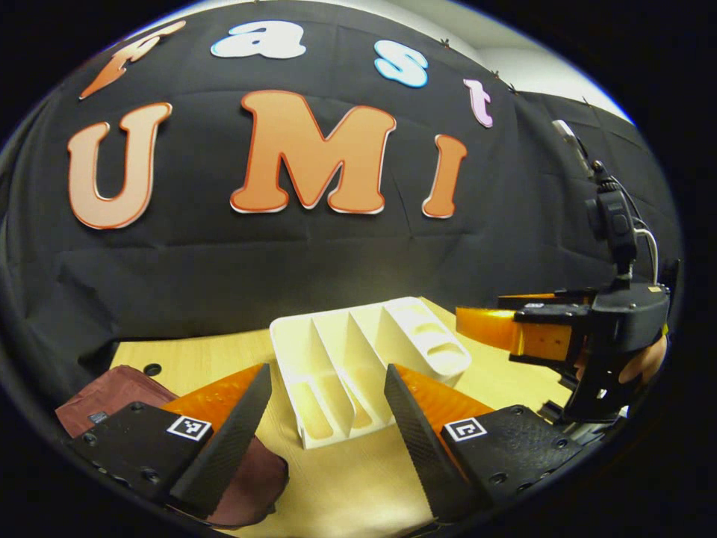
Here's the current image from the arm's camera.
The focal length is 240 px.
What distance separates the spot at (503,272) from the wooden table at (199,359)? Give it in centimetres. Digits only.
138.8
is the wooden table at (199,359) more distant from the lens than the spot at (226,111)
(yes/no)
yes
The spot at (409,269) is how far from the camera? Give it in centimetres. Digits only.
74.8
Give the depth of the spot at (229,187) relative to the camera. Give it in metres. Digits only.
0.386
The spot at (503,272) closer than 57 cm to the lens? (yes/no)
no
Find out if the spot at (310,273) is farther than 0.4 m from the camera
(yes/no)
yes
